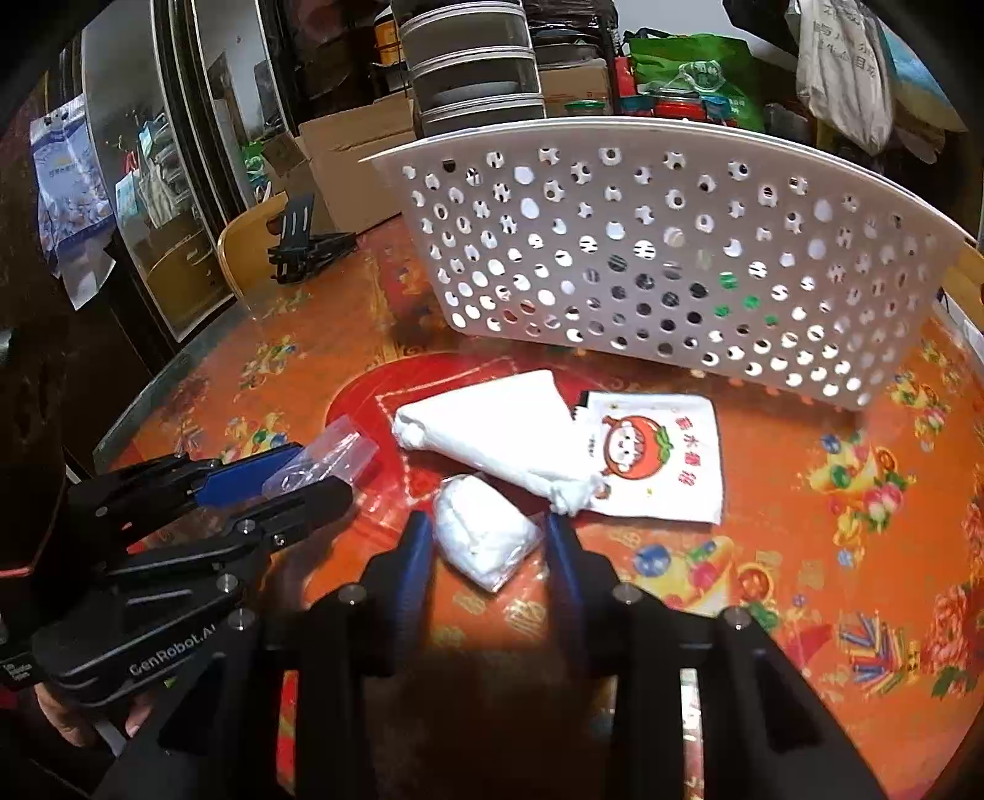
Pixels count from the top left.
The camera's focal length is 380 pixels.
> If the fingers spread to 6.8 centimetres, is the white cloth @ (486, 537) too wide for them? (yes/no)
no
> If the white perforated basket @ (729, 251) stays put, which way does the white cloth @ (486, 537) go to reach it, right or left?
right
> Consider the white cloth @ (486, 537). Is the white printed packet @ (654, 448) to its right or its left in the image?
right
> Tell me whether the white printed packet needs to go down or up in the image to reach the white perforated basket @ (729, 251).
up
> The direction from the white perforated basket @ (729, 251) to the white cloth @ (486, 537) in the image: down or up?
down
